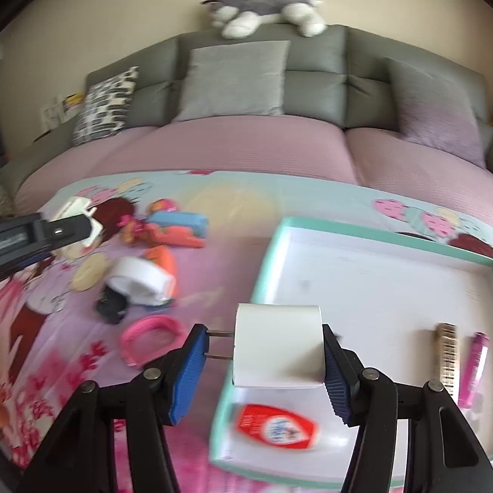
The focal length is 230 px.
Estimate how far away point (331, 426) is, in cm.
13.5
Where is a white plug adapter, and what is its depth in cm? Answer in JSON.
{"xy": [277, 345], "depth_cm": 10.0}
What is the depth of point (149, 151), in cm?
53.3
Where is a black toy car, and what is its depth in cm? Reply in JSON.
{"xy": [112, 303], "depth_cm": 19.3}
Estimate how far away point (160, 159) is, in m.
0.49
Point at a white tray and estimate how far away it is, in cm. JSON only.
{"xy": [387, 277], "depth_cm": 21.7}
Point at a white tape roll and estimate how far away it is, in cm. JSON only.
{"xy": [140, 278], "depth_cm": 16.9}
